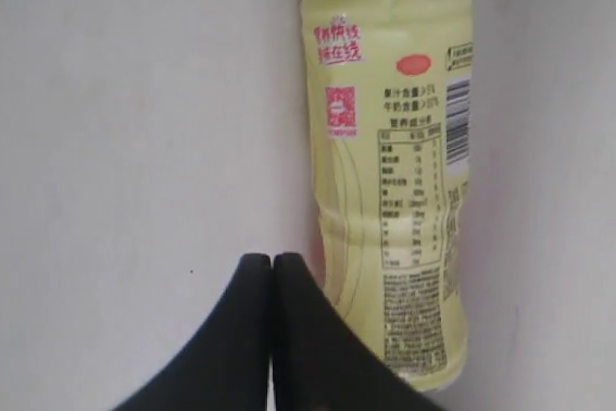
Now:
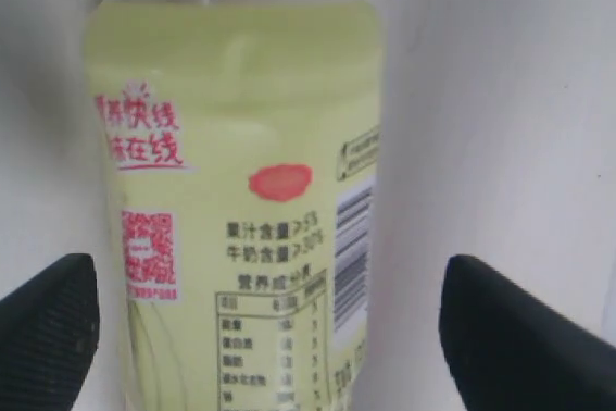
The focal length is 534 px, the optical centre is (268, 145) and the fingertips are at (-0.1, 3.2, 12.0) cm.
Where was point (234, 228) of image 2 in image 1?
[388, 92]
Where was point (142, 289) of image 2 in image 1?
[338, 131]
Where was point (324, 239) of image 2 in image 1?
[438, 104]
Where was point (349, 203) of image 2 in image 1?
[454, 87]
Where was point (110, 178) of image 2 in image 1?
[317, 76]
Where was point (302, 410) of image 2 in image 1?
[428, 203]
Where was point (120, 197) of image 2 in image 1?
[326, 80]
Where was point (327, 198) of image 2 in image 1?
[440, 78]
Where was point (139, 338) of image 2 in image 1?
[335, 160]
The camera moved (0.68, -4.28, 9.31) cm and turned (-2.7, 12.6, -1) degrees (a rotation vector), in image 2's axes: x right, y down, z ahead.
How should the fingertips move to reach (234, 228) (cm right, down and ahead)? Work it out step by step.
Same point in image 1: (388, 92)
Lens distortion: small
With the camera's turn undone = (388, 92) rotated by (2.7, -12.6, 1) degrees = (270, 69)
Disparity in y = 69 − 228 = -159 px
Pixels from centre = 69 − 145 = -76 px
Depth = (focal length × move down − pixels from centre × move ahead) / disparity = (534 × (-4.28) − (-76) × 9.31) / (-159) = (-2285.52 − (-707.56)) / (-159) = -1577.96 / (-159) = 9.9 cm
Right of the camera = (x − centre x) × depth / focal length = (234 − 268) × 9.9 / 534 = -0.6 cm
Down from the camera = (y − centre y) × depth / focal length = (228 − 145) × 9.9 / 534 = 1.5 cm
Offset = (right, down, depth) − fingertips = (-0.6, 1.5, 9.9) − (-0.1, 3.2, 12.0) = (-0.5, -1.7, -2.1) cm
Between the fingers? no
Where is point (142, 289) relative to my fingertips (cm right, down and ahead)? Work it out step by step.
Same point in image 1: (338, 131)
Lens distortion: small
With the camera's turn undone = (338, 131) rotated by (2.7, -12.6, 1) degrees = (221, 106)
Disparity in y = 106 − 289 = -183 px
Pixels from centre = 106 − 145 = -39 px
Depth = (focal length × move down − pixels from centre × move ahead) / disparity = (534 × (-4.28) − (-39) × 9.31) / (-183) = (-2285.52 − (-363.09)) / (-183) = -1922.43 / (-183) = 10.5 cm
Right of the camera = (x − centre x) × depth / focal length = (142 − 268) × 10.5 / 534 = -2.5 cm
Down from the camera = (y − centre y) × depth / focal length = (289 − 145) × 10.5 / 534 = 2.8 cm
Offset = (right, down, depth) − fingertips = (-2.5, 2.8, 10.5) − (-0.1, 3.2, 12.0) = (-2.4, -0.4, -1.5) cm
Between the fingers? maybe
